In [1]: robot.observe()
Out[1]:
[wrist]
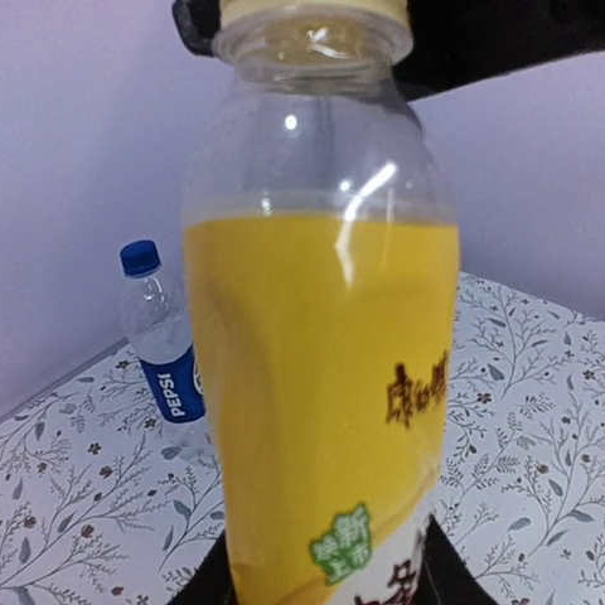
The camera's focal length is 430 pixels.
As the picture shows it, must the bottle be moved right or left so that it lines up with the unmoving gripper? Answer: right
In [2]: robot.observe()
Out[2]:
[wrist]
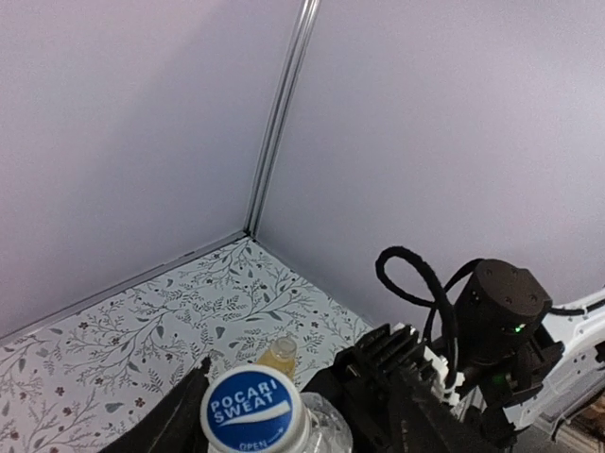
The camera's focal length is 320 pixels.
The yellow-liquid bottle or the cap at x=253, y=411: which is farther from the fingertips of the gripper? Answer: yellow-liquid bottle
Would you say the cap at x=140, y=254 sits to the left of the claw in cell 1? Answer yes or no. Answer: Yes
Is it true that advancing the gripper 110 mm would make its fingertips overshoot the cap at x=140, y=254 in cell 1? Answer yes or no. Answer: No
